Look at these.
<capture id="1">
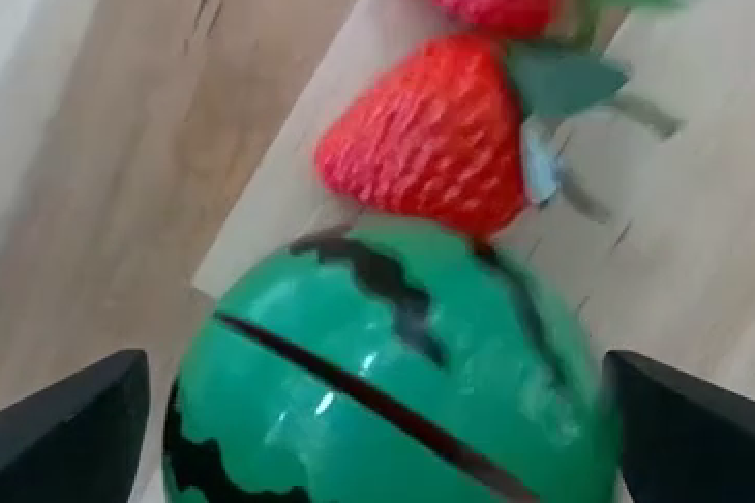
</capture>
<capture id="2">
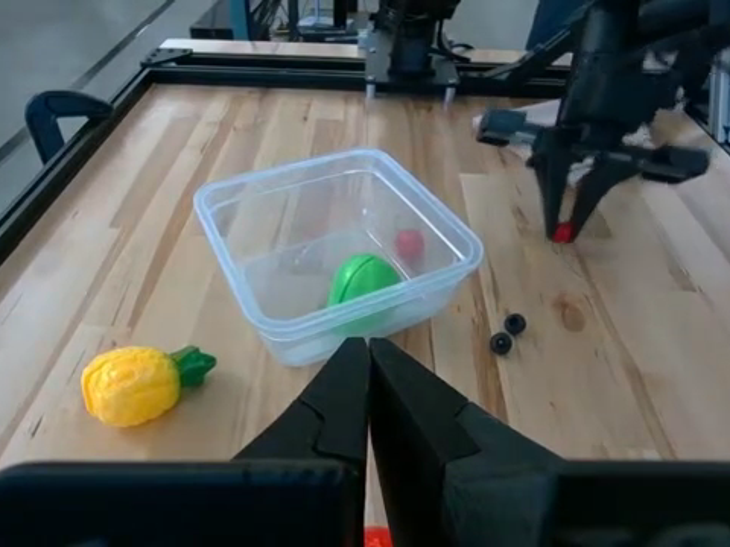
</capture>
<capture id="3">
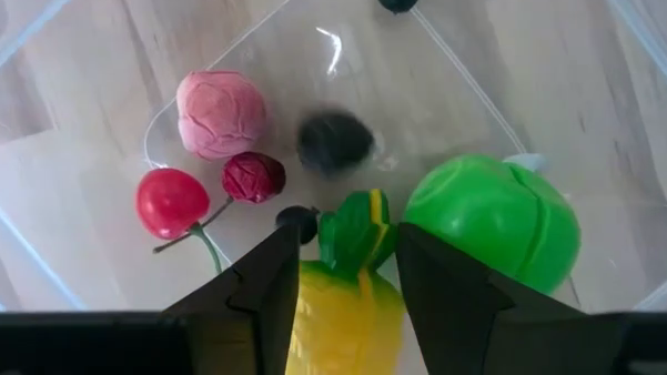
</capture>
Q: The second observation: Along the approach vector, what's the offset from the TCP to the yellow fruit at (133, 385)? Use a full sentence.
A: Only counting the approach direction, the yellow fruit at (133, 385) is forward of the fingertip plane by 6.0 in.
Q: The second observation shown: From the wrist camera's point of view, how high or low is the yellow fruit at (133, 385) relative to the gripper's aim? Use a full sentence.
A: For the arm to point straight at the yellow fruit at (133, 385), its up/down shift in the gripper's own frame is 4.0 in down.
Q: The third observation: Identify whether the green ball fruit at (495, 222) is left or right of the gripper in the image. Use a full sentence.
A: To grasp the green ball fruit at (495, 222), the jaws have to slide right.
